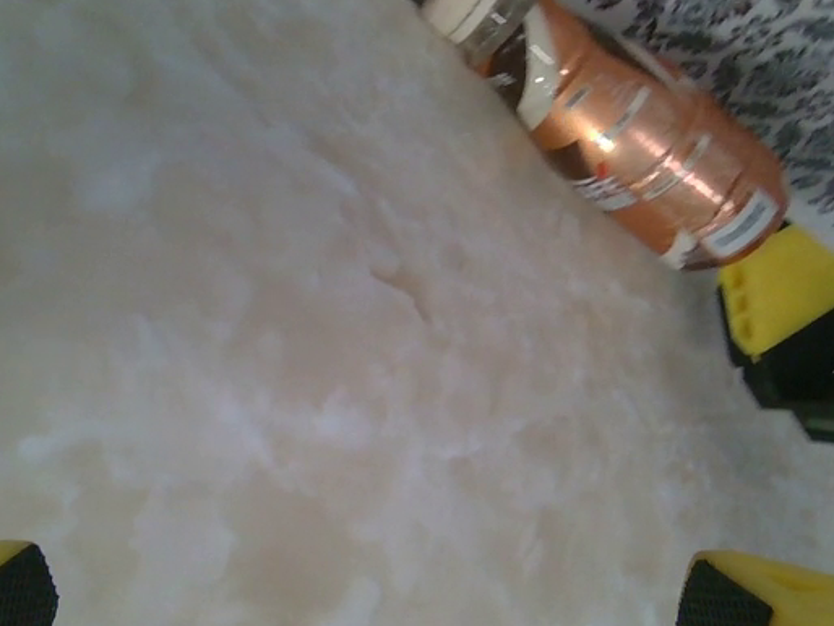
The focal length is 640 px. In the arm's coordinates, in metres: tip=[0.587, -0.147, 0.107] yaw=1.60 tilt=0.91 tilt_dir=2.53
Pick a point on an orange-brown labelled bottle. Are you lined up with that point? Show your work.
Orange-brown labelled bottle: at (614, 114)
Spot straight below the gripper: (158, 542)
Error right in the image ≈ 0.140 m
Error up in the image ≈ 0.149 m
Image right, in the arm's axes = (cos(yaw), sin(yaw)) = (cos(1.60), sin(1.60)) = (-0.029, 1.000)
Image up, in the arm's axes = (-sin(yaw), cos(yaw)) = (-1.000, -0.029)
Move = error right × image right + error up × image up = 0.140 × (-0.029, 1.000) + 0.149 × (-1.000, -0.029) = (-0.153, 0.136) m
Target = tip + move = (0.587, -0.147) + (-0.153, 0.136) = (0.434, -0.011) m
Length of the move = √((-0.153)² + 0.136²) = 0.205 m
Lined up (within 0.02 m)? 0.205 ≥ 0.02, so no
